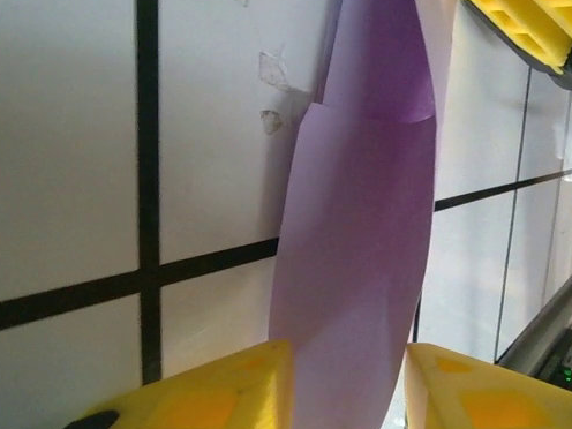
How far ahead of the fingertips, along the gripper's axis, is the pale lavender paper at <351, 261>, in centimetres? The pale lavender paper at <351, 261> is 2.1 centimetres ahead.
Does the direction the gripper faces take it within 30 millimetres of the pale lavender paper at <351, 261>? Yep.
